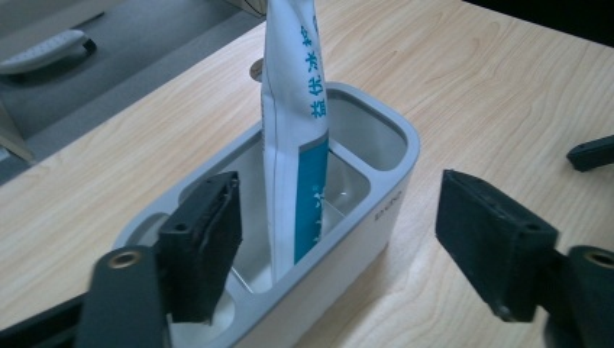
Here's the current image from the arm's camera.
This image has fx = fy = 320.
Find the depth of the point at 165,22. Answer in a sentence. From the lens, the point at 165,22 is about 1.617 m away.
how far between the tube near 294,145 and the point at 113,268
Answer in a sentence. From the tube near 294,145 to the point at 113,268 it is 0.098 m.
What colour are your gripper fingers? black
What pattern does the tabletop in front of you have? It has a light wood grain pattern.
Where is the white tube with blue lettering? in the grey holder
Distance, the point at 443,70 to the point at 571,100? Answer in a sentence. The segment joining the point at 443,70 and the point at 571,100 has a length of 0.118 m.
